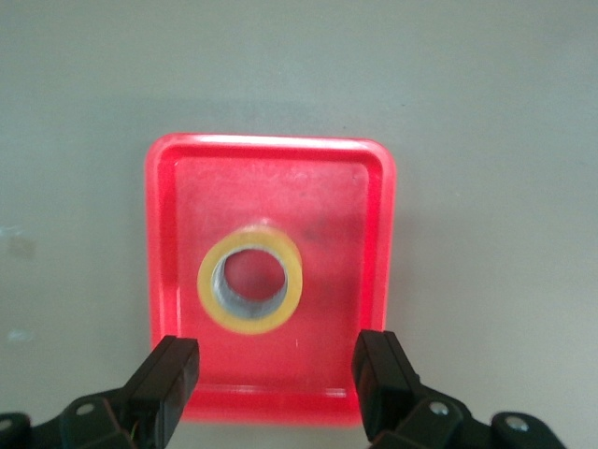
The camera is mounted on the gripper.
**Question:** If only a small saucer is free to put one down on, which would fit on it more easily, the tape or the red tray at (336, 235)?
**Answer:** the tape

**Question:** Would the red tray at (336, 235) take up more room on the table than the tape?
**Answer:** yes

